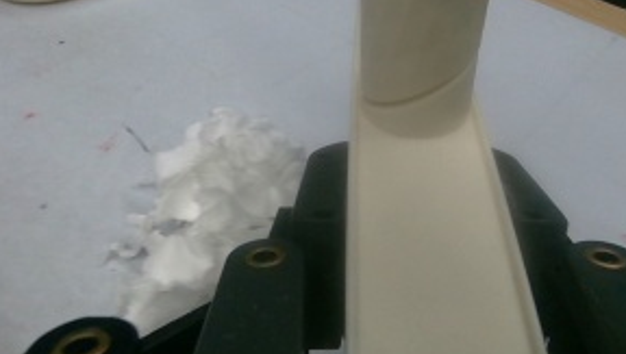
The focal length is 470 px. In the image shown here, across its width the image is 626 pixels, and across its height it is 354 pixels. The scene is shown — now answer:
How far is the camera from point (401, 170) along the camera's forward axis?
3.50 inches

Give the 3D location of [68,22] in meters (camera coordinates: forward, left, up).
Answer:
(0.289, 0.140, 0.090)

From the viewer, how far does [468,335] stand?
65 millimetres

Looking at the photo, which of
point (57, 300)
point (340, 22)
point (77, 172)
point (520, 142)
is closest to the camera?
point (57, 300)

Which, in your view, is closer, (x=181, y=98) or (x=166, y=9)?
(x=181, y=98)

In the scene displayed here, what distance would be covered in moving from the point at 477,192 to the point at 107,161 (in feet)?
0.57

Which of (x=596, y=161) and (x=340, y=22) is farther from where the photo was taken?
(x=340, y=22)

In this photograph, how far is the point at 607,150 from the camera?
22.7cm

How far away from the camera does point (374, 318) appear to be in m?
0.07

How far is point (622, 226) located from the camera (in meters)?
0.19

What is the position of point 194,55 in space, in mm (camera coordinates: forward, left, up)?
(271, 65, 68)

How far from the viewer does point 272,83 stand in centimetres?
25.5

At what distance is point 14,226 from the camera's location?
0.619 ft

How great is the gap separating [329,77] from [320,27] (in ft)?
0.17

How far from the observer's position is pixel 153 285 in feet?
0.50

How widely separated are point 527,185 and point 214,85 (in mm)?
195

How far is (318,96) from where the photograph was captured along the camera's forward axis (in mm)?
248

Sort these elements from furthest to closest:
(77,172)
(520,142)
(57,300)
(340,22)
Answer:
(340,22) → (520,142) → (77,172) → (57,300)

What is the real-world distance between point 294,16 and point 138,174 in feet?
0.51

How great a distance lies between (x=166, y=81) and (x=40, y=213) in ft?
0.30

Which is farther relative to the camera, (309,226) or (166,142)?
(166,142)

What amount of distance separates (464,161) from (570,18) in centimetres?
30.3

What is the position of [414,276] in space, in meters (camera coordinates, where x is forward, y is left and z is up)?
(0.073, -0.016, -0.016)
